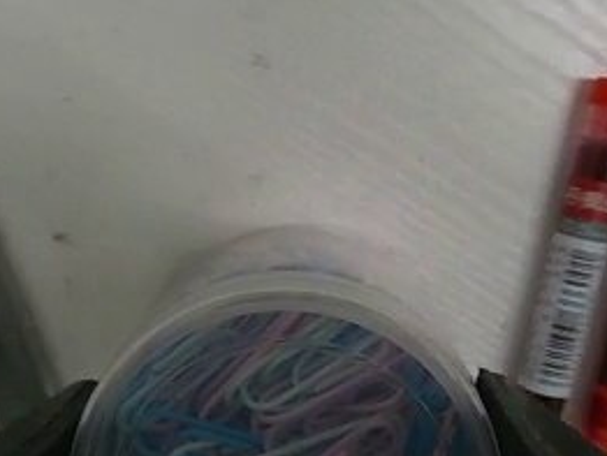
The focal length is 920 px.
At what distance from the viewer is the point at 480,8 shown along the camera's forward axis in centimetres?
16.3

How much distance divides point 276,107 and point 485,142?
0.038 meters

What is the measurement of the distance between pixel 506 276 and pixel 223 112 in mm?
60

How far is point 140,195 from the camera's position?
168mm

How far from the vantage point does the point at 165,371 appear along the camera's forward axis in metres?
0.125

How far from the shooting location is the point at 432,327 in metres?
0.171

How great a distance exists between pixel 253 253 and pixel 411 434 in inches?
2.15

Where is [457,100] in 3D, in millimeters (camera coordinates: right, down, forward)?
(28, -23, 165)

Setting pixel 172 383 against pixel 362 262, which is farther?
pixel 362 262

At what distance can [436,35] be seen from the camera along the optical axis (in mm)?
164

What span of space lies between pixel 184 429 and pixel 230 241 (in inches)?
1.98

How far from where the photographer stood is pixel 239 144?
166 millimetres

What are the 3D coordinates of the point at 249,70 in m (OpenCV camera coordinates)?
(-0.010, -0.028, 0.164)

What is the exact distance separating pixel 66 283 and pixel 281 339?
6.1 cm

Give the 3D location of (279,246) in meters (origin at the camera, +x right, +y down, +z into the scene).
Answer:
(-0.004, 0.004, 0.169)

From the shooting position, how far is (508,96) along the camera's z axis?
6.51 inches

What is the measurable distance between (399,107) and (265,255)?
0.119 feet

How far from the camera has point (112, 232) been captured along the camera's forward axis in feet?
0.553

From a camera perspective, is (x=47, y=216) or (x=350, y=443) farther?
(x=47, y=216)

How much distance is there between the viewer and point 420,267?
170 millimetres

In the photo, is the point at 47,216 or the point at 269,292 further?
the point at 47,216
